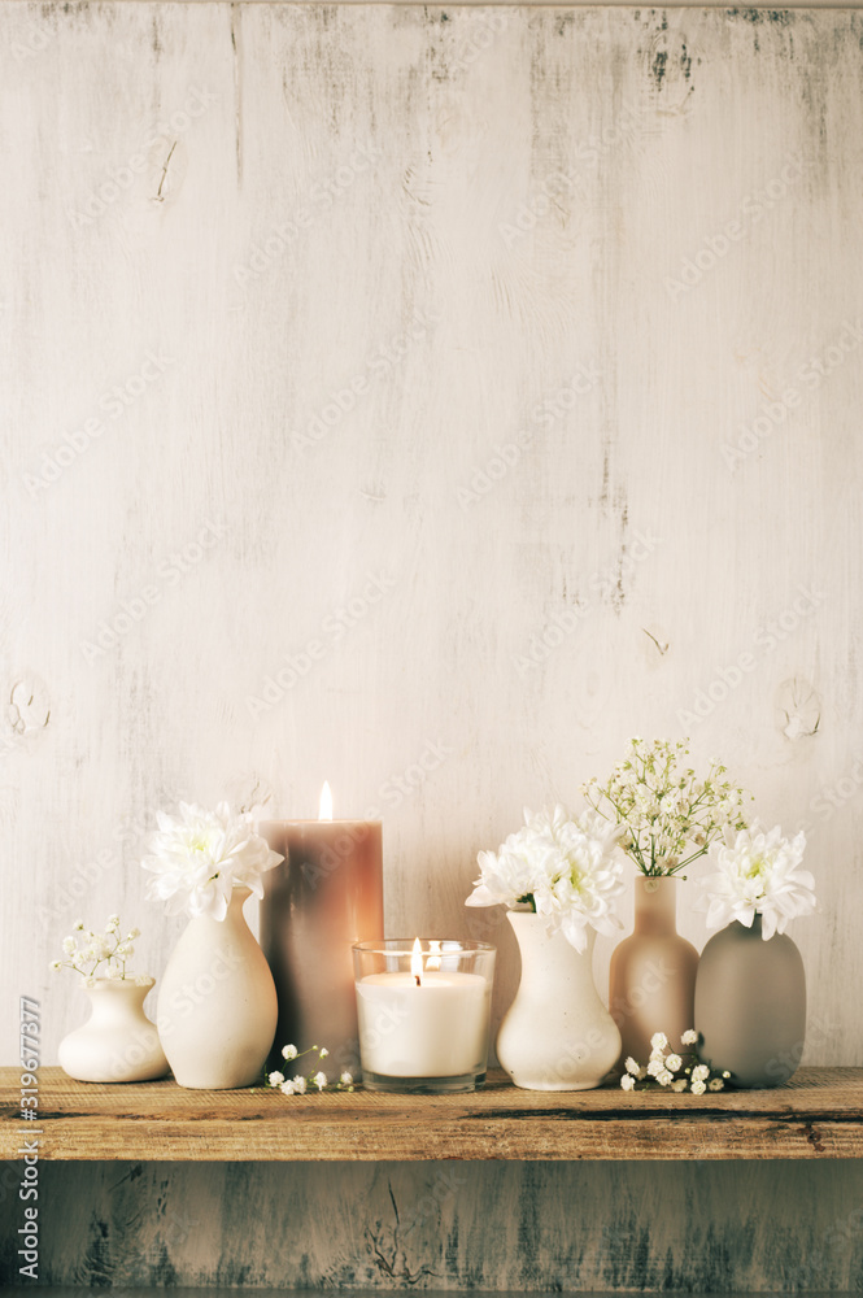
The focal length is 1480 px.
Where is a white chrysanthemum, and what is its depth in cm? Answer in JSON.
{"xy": [557, 872], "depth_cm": 86.4}
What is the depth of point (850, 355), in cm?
101.2
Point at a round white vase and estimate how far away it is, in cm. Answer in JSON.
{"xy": [217, 1002], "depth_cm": 86.3}
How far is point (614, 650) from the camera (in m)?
1.000
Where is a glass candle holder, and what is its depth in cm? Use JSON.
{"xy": [423, 1014], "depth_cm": 85.8}
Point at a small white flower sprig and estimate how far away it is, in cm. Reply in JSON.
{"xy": [666, 805], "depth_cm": 92.0}
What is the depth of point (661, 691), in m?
0.997
